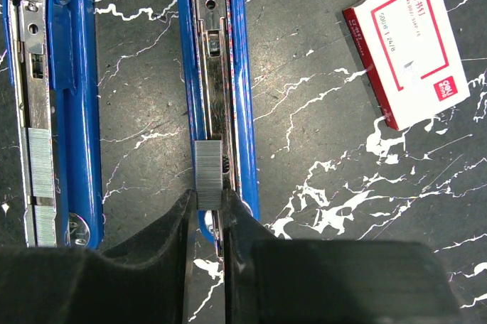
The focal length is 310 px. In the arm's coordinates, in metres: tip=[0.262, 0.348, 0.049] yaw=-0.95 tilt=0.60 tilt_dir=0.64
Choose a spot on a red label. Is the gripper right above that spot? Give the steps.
Red label: pixel (445, 87)
Where the gripper would land: (209, 195)
Gap right in the picture ≈ 0.119 m
Gap up in the picture ≈ 0.050 m
Picture right, in the arm's axes = (cos(yaw), sin(yaw)) = (cos(-0.95), sin(-0.95)) = (0.582, -0.813)
Picture up, in the arm's axes = (-sin(yaw), cos(yaw)) = (0.813, 0.582)
Move = gap right × picture right + gap up × picture up = 0.119 × (0.582, -0.813) + 0.050 × (0.813, 0.582) = (0.110, -0.068) m
Target = tip + move = (0.262, 0.348) + (0.110, -0.068) = (0.372, 0.280) m
Distance to move = √(0.110² + (-0.068)²) = 0.129 m
Lined up (within 0.02 m)? 0.129 ≥ 0.02, so no
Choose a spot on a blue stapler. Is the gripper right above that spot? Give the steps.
Blue stapler: pixel (47, 11)
Where the gripper would land: (209, 195)
Gap right in the picture ≈ -0.067 m
Gap up in the picture ≈ 0.083 m
Picture right, in the arm's axes = (cos(yaw), sin(yaw)) = (cos(-0.95), sin(-0.95)) = (0.582, -0.813)
Picture up, in the arm's axes = (-sin(yaw), cos(yaw)) = (0.813, 0.582)
Move = gap right × picture right + gap up × picture up = -0.067 × (0.582, -0.813) + 0.083 × (0.813, 0.582) = (0.028, 0.103) m
Target = tip + move = (0.262, 0.348) + (0.028, 0.103) = (0.290, 0.451) m
Distance to move = √(0.028² + 0.103²) = 0.107 m
Lined up (within 0.02 m)? 0.107 ≥ 0.02, so no
